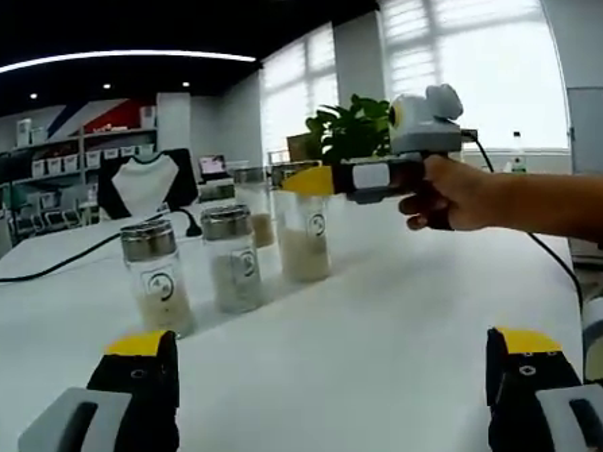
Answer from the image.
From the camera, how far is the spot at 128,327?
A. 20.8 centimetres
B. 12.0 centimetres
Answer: A.
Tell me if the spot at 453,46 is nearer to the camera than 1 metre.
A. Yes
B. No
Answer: B.
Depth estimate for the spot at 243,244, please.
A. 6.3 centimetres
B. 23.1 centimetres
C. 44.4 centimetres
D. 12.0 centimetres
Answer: B.
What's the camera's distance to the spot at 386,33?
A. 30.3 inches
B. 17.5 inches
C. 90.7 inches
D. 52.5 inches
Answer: C.
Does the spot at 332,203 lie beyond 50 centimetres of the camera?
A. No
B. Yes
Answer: B.
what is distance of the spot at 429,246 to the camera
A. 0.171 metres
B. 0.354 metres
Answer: B.
